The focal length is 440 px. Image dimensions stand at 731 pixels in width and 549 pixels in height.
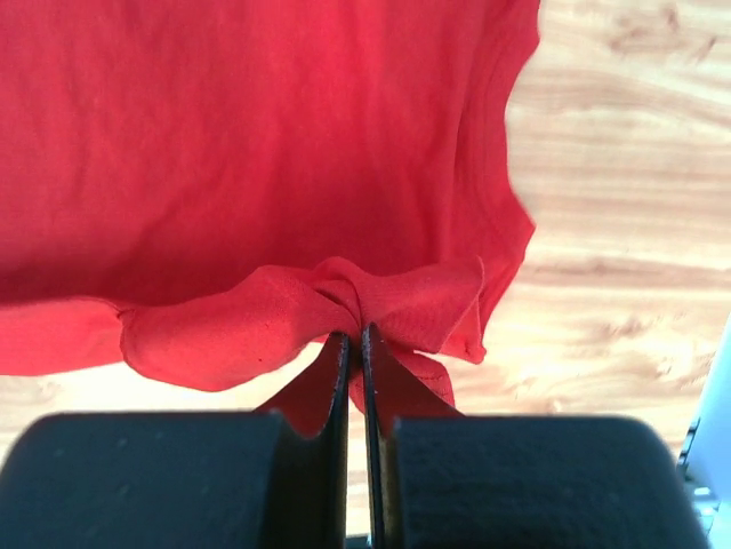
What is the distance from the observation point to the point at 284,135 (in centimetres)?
27.9

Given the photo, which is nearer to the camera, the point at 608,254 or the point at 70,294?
the point at 70,294

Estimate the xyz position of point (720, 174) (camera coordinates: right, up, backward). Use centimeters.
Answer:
(28.8, 7.8, -34.9)

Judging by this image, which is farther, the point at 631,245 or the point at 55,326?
the point at 631,245

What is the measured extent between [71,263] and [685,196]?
45.3 cm

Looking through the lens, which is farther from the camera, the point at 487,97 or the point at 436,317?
the point at 487,97

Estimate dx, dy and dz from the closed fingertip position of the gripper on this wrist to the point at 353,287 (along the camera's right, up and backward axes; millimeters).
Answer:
(-1, 15, -8)

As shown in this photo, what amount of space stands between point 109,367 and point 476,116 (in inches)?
12.02

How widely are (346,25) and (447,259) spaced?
163 millimetres

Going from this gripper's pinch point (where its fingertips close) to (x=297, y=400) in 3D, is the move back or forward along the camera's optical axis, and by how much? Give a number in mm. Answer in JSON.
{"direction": "back", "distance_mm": 66}

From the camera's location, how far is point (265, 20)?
10.12 inches

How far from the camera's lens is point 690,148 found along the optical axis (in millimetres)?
337

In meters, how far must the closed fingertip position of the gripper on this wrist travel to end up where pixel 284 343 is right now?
0.029

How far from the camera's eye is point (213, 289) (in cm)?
30.0

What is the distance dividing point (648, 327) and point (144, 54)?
0.436 metres

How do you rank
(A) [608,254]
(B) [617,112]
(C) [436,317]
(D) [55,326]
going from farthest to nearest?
(A) [608,254] > (B) [617,112] > (D) [55,326] > (C) [436,317]

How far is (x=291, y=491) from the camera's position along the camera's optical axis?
0.127 feet

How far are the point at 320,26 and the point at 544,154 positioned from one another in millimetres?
176

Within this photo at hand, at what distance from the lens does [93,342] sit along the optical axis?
27.2cm

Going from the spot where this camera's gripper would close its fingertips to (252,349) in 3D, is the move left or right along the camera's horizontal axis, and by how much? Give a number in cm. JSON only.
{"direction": "left", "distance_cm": 4.0}

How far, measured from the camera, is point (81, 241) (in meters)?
0.275

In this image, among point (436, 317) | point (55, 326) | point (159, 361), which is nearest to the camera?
point (436, 317)

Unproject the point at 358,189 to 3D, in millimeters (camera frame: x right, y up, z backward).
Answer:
(-2, 56, -298)

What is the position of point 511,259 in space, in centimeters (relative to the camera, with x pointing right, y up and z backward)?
(11.3, 1.0, -33.1)

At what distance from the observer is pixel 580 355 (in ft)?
1.244

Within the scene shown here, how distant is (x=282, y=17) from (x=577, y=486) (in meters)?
0.288

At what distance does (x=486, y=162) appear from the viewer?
30.7cm
